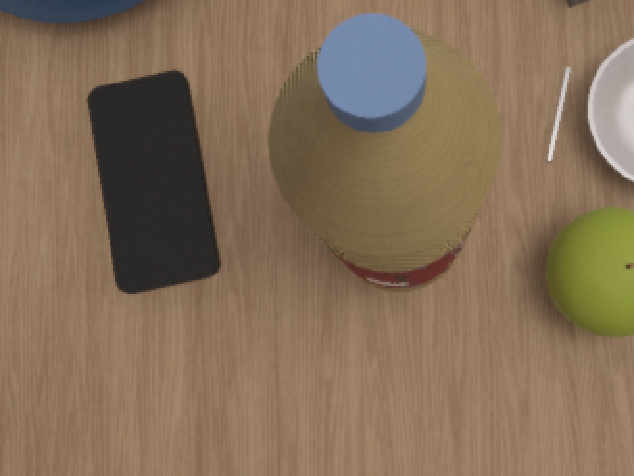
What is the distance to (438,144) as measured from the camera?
24.9 cm

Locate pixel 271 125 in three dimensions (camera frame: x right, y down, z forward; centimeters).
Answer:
(-1.7, -4.2, 29.5)

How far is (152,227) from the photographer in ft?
1.751

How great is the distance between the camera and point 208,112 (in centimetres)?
54.8

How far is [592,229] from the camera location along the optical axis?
1.450ft

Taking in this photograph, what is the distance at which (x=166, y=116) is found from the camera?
21.36 inches

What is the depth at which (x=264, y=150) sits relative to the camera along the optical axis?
1.769ft

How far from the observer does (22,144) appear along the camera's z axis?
562 millimetres

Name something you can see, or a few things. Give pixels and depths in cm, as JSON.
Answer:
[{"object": "bottle", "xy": [387, 150], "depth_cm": 24.0}, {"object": "phone", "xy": [152, 183], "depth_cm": 53.8}]

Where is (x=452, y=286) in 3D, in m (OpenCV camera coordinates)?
(0.090, 0.032, 0.510)

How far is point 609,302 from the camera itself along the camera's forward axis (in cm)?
43.1
